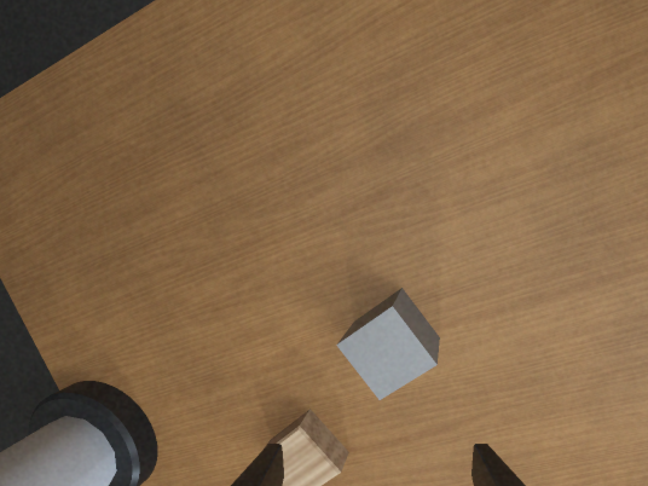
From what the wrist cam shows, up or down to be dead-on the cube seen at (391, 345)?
Up.
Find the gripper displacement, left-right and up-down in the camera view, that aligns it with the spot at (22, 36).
21.1 centimeters to the left / 17.2 centimeters up.
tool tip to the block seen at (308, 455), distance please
Approximately 11.7 centimeters.
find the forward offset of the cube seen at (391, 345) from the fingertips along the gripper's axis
Approximately 6.5 centimeters.
